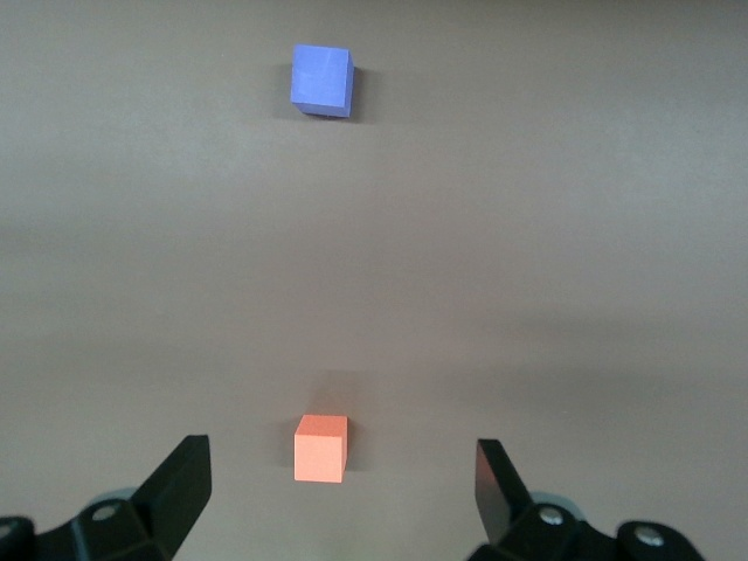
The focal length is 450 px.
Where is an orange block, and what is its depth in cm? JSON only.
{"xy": [320, 438], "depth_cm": 56.1}
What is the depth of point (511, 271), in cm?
57.5
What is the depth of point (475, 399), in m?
0.605
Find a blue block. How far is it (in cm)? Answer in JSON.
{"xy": [323, 69], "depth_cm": 48.5}
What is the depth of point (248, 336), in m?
0.601
